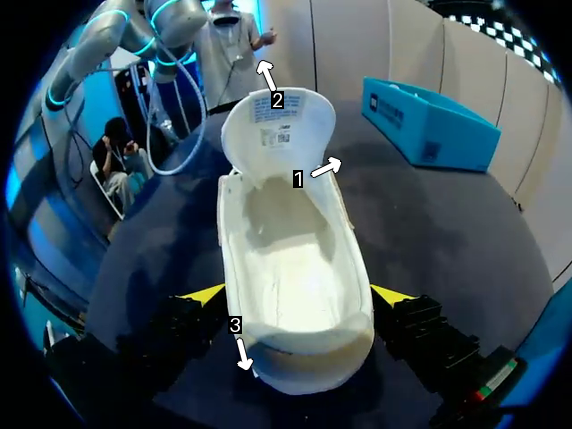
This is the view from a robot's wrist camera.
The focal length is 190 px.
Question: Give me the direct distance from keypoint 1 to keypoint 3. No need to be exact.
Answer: 351 mm

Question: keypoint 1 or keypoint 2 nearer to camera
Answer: Looks like keypoint 1.

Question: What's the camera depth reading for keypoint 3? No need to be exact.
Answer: Approximately 133 mm.

